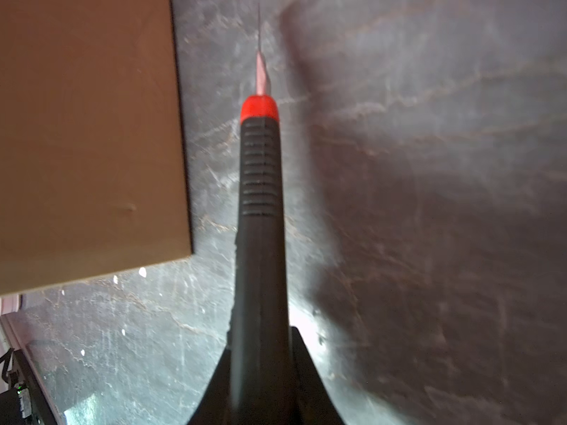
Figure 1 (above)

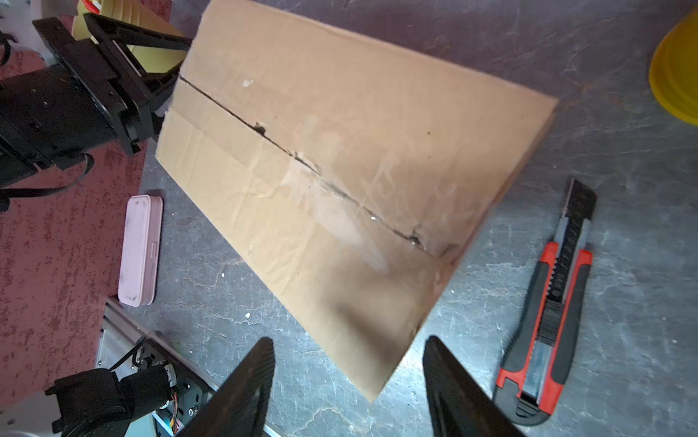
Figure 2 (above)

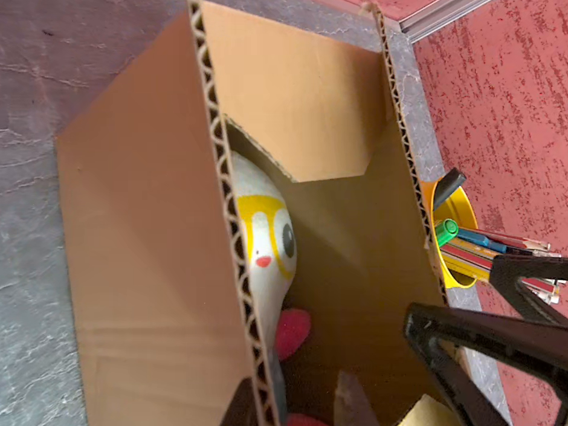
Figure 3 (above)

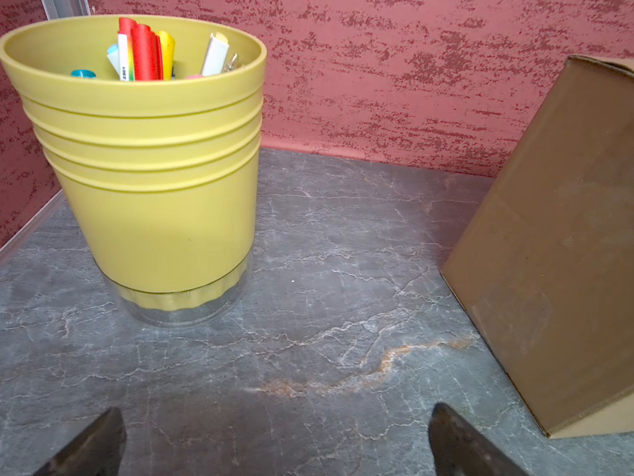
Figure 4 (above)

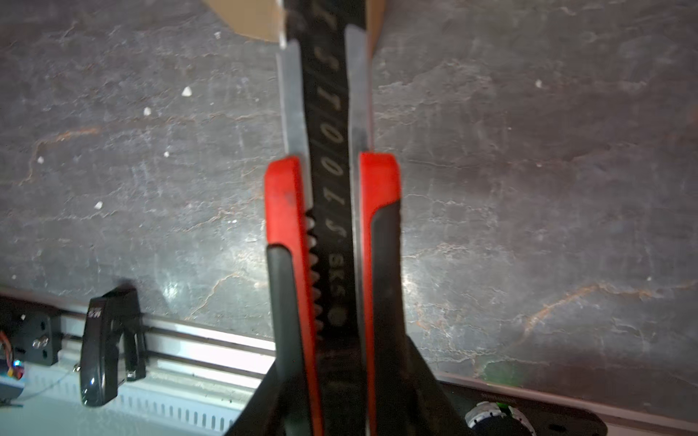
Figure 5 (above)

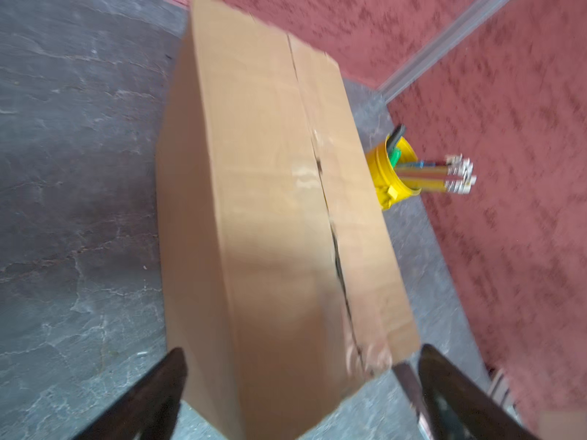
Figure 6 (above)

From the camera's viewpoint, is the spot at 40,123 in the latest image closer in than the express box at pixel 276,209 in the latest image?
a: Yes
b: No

b

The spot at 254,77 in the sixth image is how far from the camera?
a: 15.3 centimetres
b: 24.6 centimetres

a

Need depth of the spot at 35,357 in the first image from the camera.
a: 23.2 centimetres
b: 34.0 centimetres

b

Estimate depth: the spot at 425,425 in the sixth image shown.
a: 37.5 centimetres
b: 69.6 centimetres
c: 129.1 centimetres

a

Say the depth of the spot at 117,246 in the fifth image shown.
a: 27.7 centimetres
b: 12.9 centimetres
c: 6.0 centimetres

a

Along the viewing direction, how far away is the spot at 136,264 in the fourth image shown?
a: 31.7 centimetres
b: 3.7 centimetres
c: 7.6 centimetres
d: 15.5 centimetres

d

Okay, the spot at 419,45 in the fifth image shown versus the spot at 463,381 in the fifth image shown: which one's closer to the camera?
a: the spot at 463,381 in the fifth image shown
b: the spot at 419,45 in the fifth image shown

b

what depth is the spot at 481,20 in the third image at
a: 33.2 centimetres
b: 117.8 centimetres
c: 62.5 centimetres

c

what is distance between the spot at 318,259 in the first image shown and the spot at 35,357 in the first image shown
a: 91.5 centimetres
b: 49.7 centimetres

b

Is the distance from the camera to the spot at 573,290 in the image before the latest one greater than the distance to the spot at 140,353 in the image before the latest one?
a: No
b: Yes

a

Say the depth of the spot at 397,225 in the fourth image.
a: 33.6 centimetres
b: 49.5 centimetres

a

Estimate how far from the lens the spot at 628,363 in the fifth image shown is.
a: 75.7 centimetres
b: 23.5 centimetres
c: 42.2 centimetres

b

